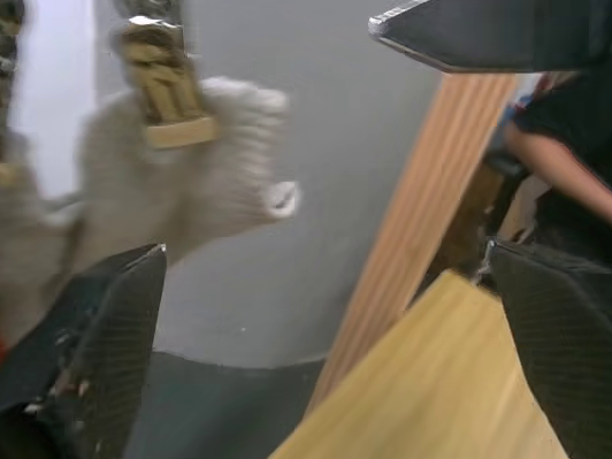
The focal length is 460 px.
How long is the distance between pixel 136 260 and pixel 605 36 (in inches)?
5.07

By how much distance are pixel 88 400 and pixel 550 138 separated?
964 mm

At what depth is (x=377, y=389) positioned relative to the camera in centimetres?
31.8

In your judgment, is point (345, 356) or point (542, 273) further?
point (345, 356)

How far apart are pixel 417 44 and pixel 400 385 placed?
26.4 centimetres

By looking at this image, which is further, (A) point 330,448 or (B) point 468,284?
(B) point 468,284

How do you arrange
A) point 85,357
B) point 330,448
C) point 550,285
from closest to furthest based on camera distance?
1. point 85,357
2. point 550,285
3. point 330,448

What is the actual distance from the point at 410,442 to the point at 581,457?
24.0cm

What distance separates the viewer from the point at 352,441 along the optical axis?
28.2cm

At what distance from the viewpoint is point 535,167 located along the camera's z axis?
35.08 inches

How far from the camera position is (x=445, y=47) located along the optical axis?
4.71 inches

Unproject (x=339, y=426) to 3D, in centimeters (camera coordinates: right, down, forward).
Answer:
(2.1, 12.3, 28.8)

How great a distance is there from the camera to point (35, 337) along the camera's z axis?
2.52 inches

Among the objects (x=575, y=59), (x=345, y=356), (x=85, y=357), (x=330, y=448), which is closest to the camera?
(x=85, y=357)

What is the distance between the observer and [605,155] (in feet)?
2.802

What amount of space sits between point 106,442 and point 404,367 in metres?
0.300

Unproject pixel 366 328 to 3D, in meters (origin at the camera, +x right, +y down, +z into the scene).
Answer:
(0.051, 0.085, 0.394)

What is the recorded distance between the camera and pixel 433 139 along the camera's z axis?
34.7 cm

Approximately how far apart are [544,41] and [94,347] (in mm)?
129

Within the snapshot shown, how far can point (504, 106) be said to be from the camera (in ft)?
1.060

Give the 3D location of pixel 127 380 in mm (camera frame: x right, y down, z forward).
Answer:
(-30, 25, 76)

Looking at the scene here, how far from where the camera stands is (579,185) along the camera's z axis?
85.6 centimetres
